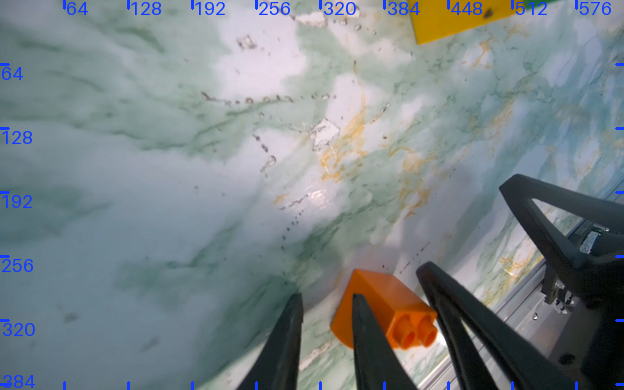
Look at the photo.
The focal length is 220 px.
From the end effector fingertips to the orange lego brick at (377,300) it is 2.5 centimeters.
